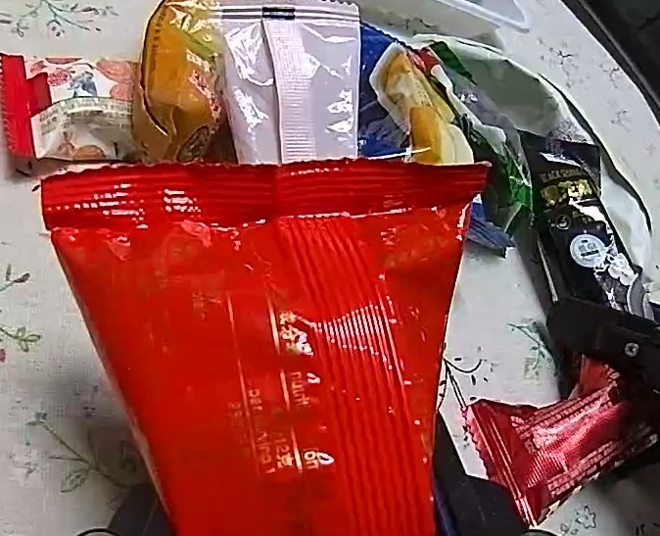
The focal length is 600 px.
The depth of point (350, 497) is 0.09 m.
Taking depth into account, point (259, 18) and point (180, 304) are 0.12 m apart.
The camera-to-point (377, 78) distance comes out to 0.24 m.
